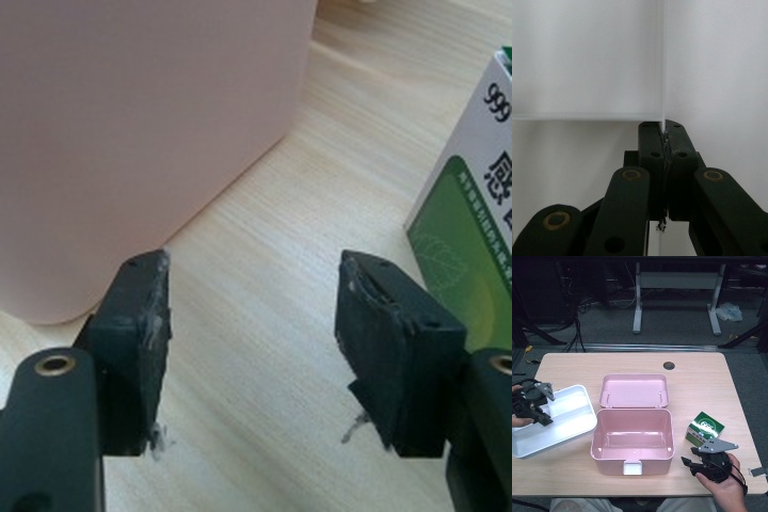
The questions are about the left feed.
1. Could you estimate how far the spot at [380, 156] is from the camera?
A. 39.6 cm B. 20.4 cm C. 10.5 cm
B. 20.4 cm
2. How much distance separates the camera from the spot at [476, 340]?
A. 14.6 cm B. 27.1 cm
A. 14.6 cm
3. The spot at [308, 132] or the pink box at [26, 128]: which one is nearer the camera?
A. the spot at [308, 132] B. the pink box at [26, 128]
B. the pink box at [26, 128]
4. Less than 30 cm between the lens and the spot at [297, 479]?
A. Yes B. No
A. Yes
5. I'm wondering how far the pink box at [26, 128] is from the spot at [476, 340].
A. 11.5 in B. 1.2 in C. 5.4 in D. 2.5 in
C. 5.4 in
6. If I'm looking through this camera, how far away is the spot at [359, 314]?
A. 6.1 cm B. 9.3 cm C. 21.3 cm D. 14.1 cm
B. 9.3 cm
